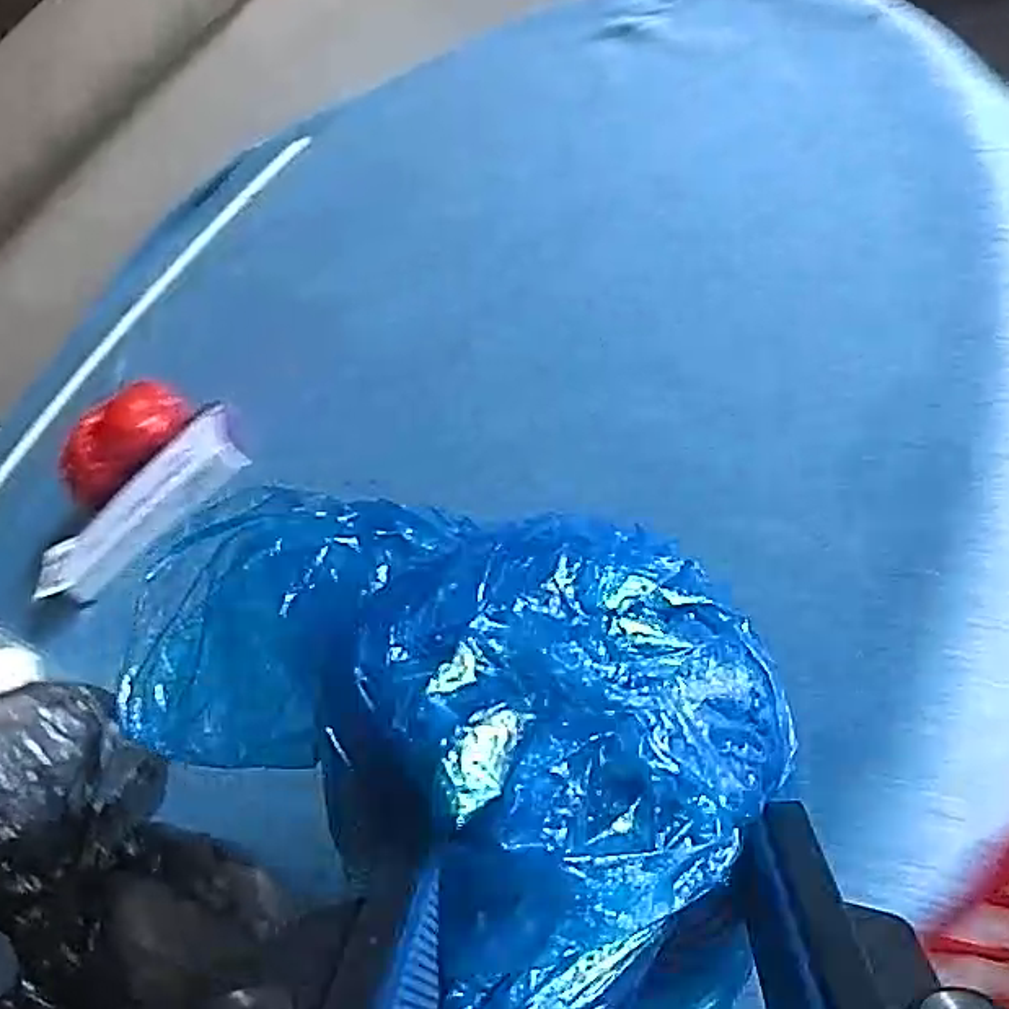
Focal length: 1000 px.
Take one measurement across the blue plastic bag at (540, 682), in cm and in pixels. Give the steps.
Real size: about 5.0 cm
Edges: (381, 858), (667, 543)
Apparent size = sqrt((667 - 381)^2 + (858 - 543)^2) = 425 px
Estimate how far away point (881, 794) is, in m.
0.168
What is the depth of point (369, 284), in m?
0.440
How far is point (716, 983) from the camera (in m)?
0.114
